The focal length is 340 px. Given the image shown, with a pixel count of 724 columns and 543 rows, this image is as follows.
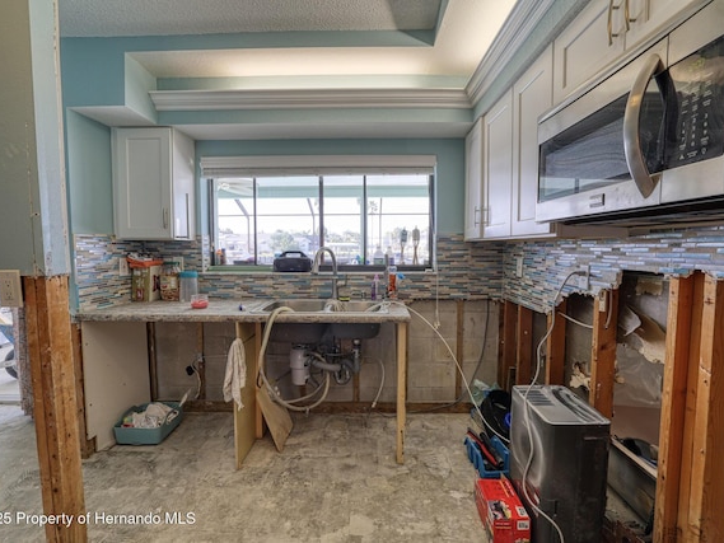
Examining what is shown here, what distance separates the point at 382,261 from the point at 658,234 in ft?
5.91

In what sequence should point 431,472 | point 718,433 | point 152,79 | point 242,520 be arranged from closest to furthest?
point 718,433 → point 242,520 → point 431,472 → point 152,79

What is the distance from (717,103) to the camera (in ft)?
1.98

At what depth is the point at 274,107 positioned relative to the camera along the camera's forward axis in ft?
7.49

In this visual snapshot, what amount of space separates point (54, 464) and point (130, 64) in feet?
7.14

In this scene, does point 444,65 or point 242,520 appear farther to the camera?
point 444,65

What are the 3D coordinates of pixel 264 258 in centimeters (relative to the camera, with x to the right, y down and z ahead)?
(-80, -10, 282)

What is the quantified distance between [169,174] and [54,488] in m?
1.83

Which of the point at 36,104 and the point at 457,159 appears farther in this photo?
the point at 457,159

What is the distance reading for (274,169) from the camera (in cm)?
262

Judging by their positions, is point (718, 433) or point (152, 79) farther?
point (152, 79)

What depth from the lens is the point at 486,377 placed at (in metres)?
2.63

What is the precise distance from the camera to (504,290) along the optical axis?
8.34ft

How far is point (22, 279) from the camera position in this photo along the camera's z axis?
1.20 metres

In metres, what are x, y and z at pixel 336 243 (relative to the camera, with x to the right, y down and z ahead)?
(-0.20, -0.23, 2.78)

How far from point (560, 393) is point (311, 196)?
2.14 meters

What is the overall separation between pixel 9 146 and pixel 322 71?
5.83 feet

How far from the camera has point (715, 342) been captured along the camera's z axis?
3.34ft

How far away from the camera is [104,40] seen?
2.08 m

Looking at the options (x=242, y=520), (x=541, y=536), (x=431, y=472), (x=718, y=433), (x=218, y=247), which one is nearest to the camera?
(x=718, y=433)

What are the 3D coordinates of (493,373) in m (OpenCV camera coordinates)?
(1.03, 0.79, 2.63)

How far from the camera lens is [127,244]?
253cm

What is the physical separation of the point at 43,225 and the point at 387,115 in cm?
188
